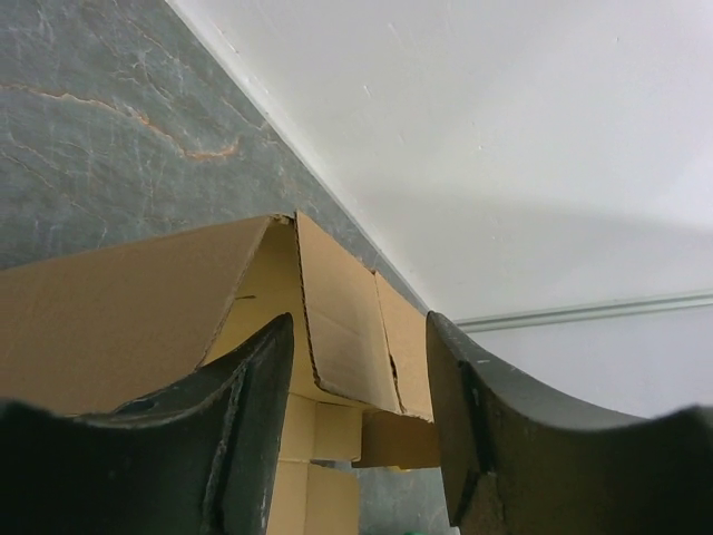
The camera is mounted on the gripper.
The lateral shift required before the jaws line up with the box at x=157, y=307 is 5.9 centimetres left.
